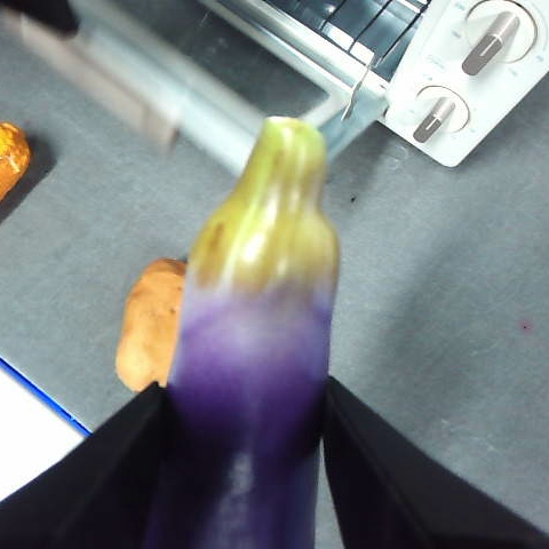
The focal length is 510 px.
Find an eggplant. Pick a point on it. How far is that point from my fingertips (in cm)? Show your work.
Where the fingertips would meet: pixel (244, 396), depth ≈ 12.3 cm
Eggplant: pixel (237, 485), depth ≈ 9.7 cm
Forward = object depth - fingertip depth = 9.7 - 12.3 = -2.6 cm
Right of the fingertips ≈ -0.2 cm
Down from the fingertips ≈ 1.0 cm
Distance = √(forward² + right² + down²) = √((-2.6)² + (-0.2)² + 1.0²) = 2.8 cm
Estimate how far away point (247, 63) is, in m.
0.431
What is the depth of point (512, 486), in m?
0.357
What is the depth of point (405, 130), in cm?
38.0
